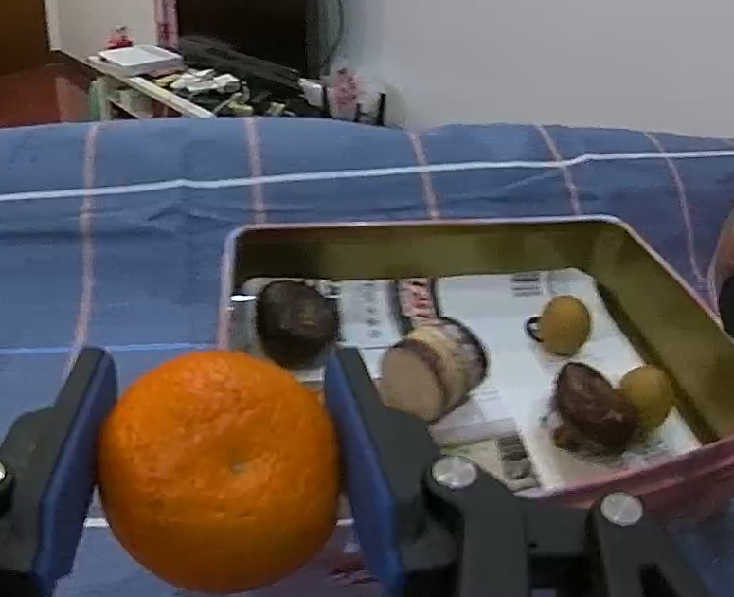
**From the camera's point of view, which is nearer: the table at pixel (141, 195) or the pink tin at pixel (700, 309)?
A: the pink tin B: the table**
A

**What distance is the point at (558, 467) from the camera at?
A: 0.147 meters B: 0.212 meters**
B

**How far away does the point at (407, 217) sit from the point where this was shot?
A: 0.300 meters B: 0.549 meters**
A

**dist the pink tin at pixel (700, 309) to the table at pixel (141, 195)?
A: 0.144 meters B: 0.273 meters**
B

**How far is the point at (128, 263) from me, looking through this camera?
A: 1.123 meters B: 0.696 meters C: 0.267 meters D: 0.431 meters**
C

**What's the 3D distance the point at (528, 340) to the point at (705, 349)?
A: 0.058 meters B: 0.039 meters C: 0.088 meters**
C

